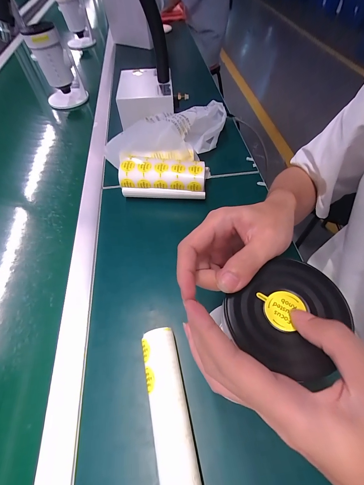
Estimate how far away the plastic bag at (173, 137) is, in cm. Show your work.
Endpoints: (104, 153), (225, 122)
Real span ≈ 27.4 cm
Apparent span = √((225 − 104)² + (153 − 122)²) = 125 px
Focal length ≈ 230 px
Distance = focal length × real span / apparent span = 230 × 27.4 / 125 = 50.4 cm
